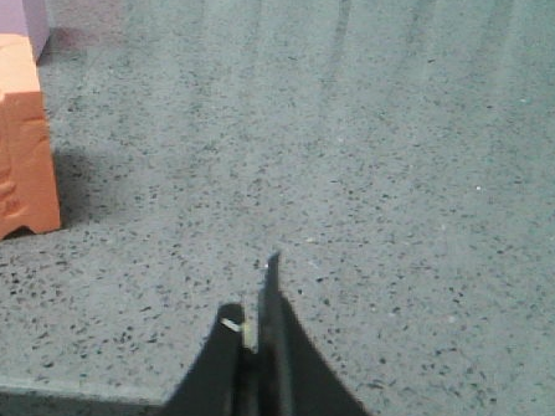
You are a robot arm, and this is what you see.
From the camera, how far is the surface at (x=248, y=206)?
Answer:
around 25.7 centimeters
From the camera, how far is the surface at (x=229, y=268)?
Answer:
around 22.4 centimeters
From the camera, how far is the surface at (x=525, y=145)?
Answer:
around 32.2 centimeters
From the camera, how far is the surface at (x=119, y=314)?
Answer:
around 20.1 centimeters
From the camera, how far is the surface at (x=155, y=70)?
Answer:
around 37.0 centimeters
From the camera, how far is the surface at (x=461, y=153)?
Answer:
around 31.0 centimeters
